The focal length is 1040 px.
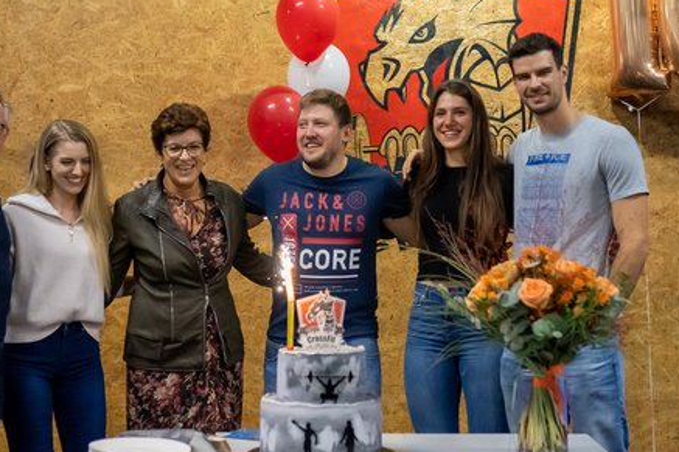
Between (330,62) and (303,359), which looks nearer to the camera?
(303,359)

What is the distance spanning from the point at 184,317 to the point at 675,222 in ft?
7.51

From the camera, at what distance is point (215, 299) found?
124 inches

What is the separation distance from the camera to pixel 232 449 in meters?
2.45

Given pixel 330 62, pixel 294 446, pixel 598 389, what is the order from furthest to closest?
1. pixel 330 62
2. pixel 598 389
3. pixel 294 446

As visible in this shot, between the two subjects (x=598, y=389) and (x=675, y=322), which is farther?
(x=675, y=322)

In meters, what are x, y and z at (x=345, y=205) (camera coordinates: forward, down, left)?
(3.19, -0.06, -0.02)

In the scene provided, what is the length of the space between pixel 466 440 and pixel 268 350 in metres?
0.89

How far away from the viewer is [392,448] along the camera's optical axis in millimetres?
2466

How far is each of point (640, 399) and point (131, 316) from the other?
2.30 m

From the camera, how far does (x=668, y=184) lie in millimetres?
4401

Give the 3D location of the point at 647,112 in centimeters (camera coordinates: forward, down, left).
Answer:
(440, -47, -128)

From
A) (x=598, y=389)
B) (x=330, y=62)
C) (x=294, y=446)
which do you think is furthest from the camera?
(x=330, y=62)

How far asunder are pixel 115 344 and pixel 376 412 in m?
2.32

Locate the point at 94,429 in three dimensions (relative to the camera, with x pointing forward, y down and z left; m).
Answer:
(3.09, 0.61, 0.73)

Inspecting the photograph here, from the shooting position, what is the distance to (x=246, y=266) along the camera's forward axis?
3412 millimetres

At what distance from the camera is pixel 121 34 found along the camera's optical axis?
4.38m

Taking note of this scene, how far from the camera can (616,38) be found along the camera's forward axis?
4.10m

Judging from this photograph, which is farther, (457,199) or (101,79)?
(101,79)

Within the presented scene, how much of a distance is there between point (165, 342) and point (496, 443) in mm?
1086

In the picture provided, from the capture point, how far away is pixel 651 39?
4037 millimetres

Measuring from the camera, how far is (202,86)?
4.40 meters

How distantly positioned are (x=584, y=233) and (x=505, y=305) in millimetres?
680
